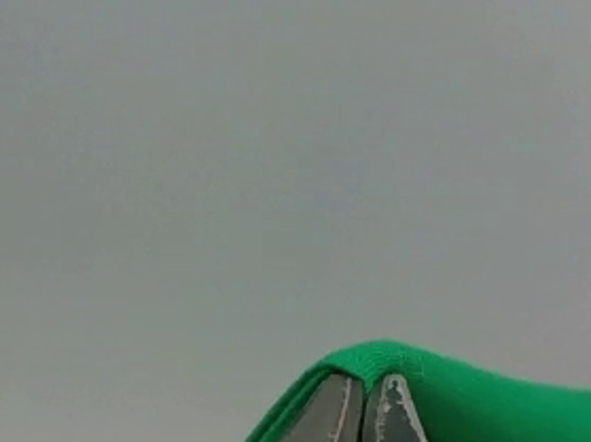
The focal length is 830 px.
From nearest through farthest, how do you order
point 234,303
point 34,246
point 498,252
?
point 34,246 < point 234,303 < point 498,252

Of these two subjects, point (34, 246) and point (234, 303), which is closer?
point (34, 246)

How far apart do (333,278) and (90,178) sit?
21.4cm

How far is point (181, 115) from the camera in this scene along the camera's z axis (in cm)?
58.3

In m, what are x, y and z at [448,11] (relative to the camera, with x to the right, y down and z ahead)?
(0.111, -0.152, 0.597)

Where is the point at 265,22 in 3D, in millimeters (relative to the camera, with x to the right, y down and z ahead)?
(-18, -133, 565)

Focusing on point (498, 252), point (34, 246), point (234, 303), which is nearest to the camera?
point (34, 246)

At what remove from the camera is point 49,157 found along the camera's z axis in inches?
22.55

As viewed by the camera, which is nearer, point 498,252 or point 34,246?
point 34,246

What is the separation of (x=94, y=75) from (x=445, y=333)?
0.39 m

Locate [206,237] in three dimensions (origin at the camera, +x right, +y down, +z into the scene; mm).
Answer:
(-65, 13, 638)

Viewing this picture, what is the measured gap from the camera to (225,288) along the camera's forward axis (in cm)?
66.6

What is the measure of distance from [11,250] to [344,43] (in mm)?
271

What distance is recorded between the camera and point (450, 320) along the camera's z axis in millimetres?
758

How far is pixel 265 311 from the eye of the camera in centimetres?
68.8

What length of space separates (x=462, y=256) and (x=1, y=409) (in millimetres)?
393

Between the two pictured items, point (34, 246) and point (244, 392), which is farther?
point (244, 392)

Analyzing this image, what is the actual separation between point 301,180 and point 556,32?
23.0cm

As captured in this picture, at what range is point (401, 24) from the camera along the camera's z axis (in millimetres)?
592

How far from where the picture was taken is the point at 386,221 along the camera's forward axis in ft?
2.22

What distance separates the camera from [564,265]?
2.510ft

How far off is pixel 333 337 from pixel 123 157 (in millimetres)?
250

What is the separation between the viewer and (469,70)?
0.63 metres
